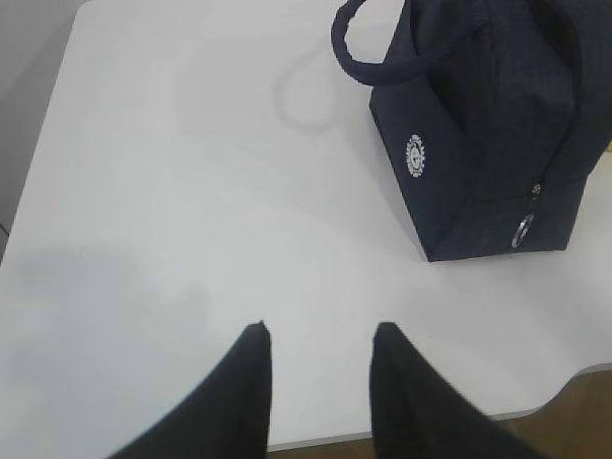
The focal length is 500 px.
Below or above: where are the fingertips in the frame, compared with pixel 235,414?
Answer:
The fingertips appear above pixel 235,414 in the frame.
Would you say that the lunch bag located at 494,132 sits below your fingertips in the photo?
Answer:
No.
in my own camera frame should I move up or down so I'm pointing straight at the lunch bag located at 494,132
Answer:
Direction: up.
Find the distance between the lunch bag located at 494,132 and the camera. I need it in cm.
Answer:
It's roughly 32.7 cm from the lens.
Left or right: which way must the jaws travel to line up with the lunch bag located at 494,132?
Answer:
The answer is right.
